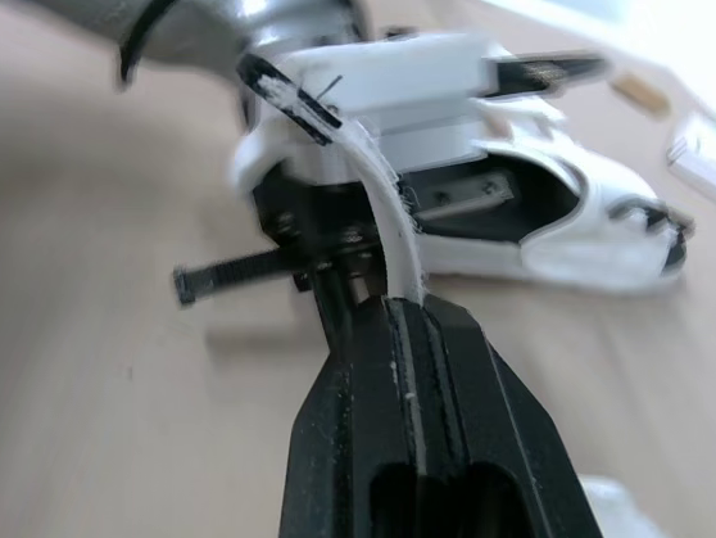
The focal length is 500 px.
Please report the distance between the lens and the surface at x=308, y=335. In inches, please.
8.1 inches
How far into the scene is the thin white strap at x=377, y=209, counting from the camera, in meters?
0.099 meters
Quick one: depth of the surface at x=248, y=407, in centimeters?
17.8 centimeters
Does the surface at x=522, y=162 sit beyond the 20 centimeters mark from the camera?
yes
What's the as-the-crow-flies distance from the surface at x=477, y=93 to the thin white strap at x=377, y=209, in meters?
0.037 meters
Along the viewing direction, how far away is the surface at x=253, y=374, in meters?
0.187 meters
